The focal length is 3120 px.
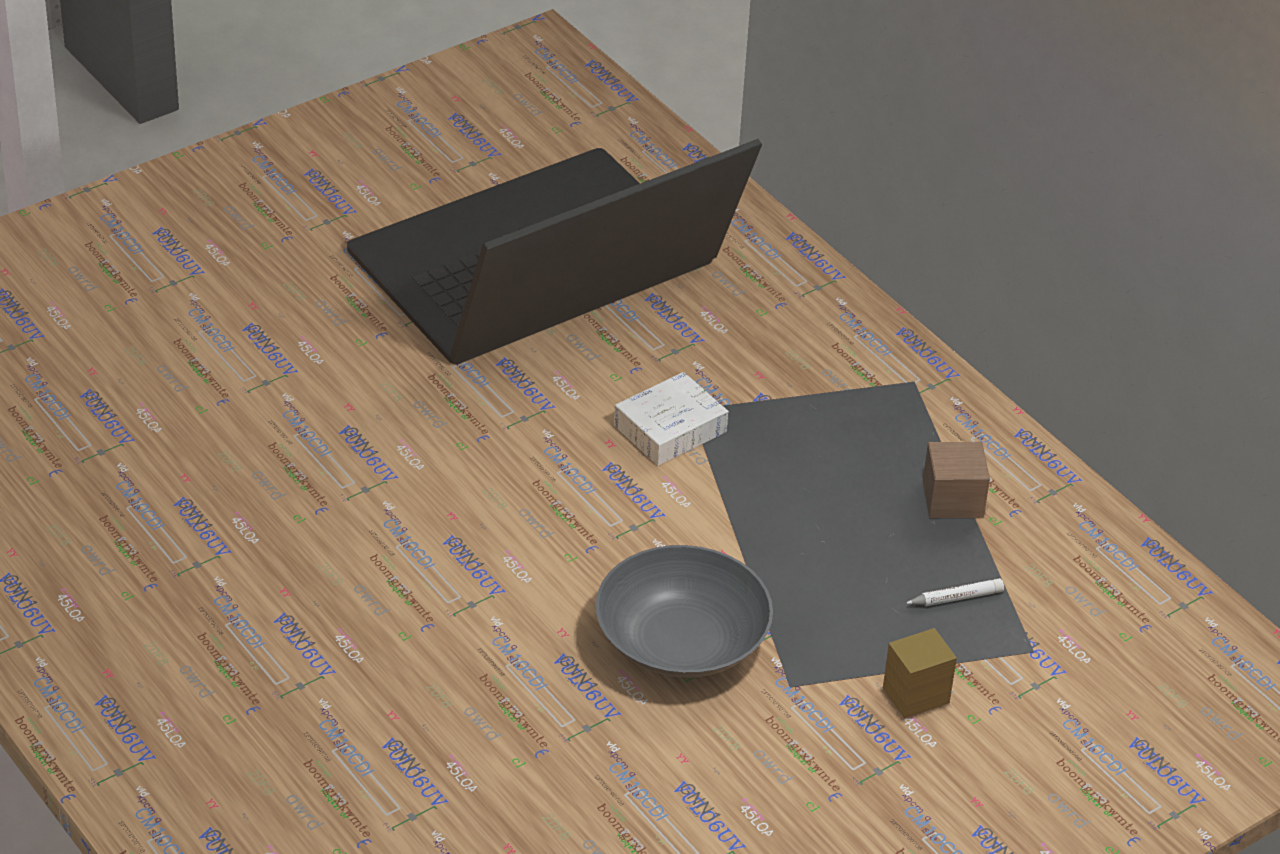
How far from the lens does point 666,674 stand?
281.3 centimetres

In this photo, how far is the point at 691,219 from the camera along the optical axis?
3177 millimetres

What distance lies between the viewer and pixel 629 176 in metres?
3.377

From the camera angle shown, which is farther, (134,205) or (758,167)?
(758,167)

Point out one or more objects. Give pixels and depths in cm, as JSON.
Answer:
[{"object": "laptop", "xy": [553, 250], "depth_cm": 306.3}, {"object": "bowl", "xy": [684, 610], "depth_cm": 290.8}]

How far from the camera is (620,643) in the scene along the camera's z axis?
2854mm

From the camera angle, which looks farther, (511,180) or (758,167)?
(758,167)

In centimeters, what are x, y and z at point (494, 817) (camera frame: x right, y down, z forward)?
(-12.7, 34.0, 271.9)

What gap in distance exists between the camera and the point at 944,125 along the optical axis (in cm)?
360.6

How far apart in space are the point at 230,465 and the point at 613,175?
0.592 m

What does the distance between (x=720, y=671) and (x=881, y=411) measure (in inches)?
16.74

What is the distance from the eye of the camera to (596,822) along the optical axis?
2719 millimetres

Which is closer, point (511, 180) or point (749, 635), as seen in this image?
point (749, 635)

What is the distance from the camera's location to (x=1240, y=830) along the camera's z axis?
2.743 metres

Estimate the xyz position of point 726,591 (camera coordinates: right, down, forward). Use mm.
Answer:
(81, 153, 2911)

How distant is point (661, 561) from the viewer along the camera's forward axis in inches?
114.87

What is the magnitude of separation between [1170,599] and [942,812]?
1.179ft

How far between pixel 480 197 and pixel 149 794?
0.876 m
